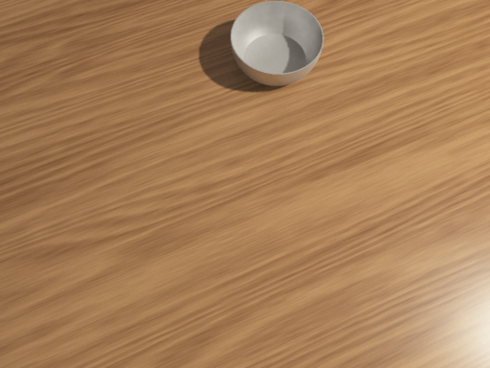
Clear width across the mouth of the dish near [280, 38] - 9.1 cm
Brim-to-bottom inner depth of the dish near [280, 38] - 3.5 cm
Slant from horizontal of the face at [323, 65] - 0 degrees
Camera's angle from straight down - 23 degrees
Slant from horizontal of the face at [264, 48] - 0 degrees
